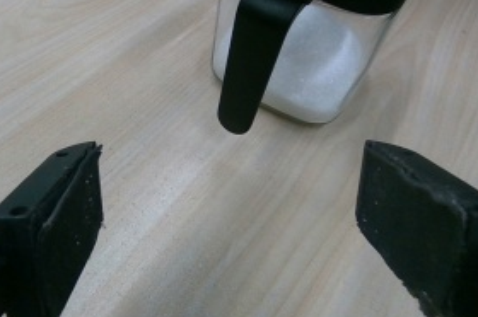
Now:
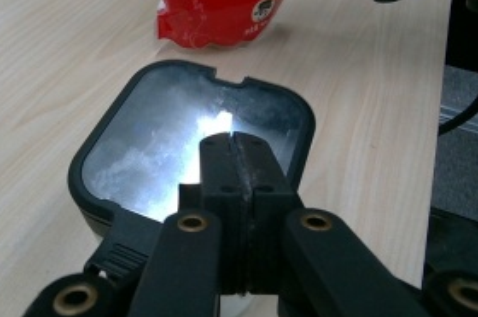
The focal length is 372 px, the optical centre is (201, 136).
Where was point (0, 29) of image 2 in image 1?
out of view
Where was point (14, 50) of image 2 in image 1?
out of view
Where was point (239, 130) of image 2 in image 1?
out of view
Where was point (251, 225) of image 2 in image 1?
moved
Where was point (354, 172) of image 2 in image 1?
[444, 47]
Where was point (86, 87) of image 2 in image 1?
out of view
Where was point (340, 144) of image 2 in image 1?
[431, 25]
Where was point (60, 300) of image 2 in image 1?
on the gripper
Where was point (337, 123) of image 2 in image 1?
[429, 10]
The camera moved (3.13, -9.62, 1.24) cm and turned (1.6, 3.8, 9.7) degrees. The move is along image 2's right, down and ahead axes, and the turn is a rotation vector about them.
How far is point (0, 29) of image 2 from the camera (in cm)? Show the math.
In image 1: out of view, so can't triangulate
Estimated depth ≈ 31.9 cm
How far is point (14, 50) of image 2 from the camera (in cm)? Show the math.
In image 1: out of view, so can't triangulate
Estimated depth ≈ 30.2 cm
